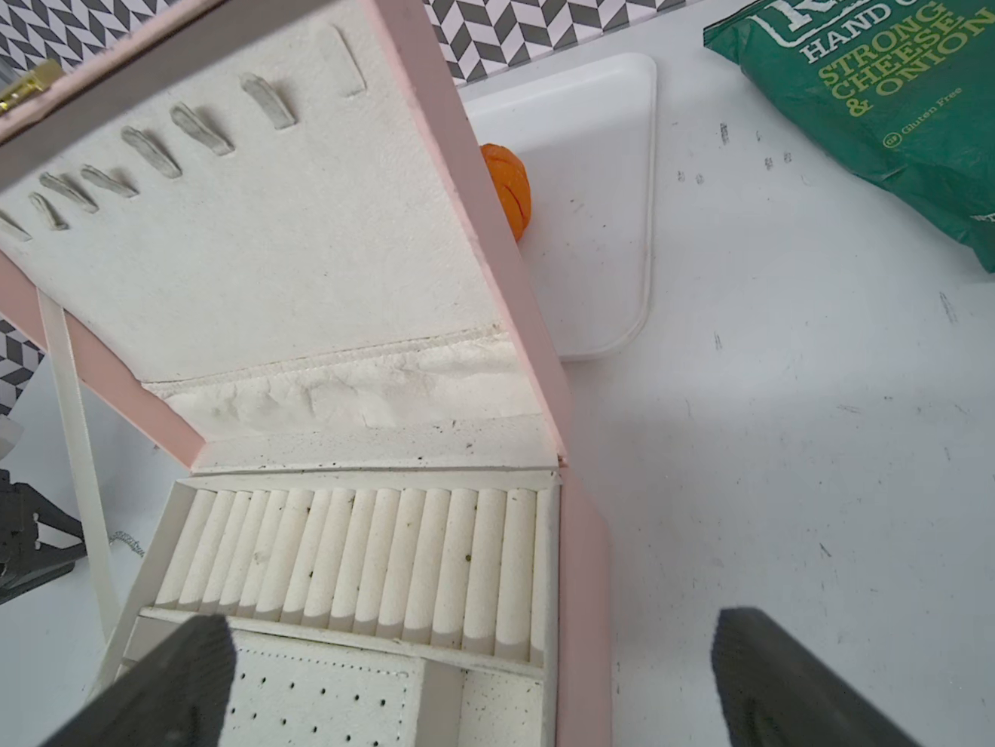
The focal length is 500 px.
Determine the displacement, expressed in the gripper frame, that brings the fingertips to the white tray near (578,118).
right: 0.107 m; up: 0.053 m; forward: 0.376 m
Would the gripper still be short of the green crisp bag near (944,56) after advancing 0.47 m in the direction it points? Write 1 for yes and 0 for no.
0
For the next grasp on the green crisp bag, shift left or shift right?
right
